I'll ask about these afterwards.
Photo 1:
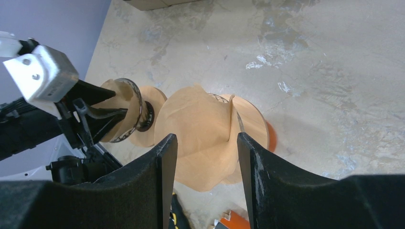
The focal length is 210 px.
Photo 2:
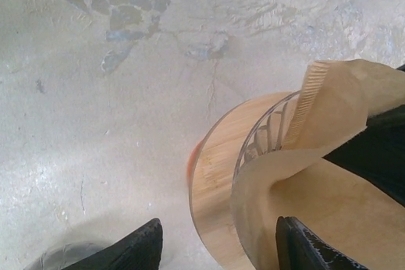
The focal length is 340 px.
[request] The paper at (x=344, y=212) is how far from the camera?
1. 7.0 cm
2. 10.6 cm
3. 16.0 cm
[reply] 3. 16.0 cm
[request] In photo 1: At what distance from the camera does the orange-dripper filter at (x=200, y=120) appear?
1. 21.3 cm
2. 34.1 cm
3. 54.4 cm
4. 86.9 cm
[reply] 1. 21.3 cm
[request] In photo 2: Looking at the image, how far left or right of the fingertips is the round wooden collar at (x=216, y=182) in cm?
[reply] left: 0.7 cm
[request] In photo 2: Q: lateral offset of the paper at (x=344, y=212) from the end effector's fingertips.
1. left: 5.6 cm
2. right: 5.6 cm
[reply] 2. right: 5.6 cm
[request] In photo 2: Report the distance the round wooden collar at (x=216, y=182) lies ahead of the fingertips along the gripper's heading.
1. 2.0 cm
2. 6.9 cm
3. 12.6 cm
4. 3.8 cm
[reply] 4. 3.8 cm
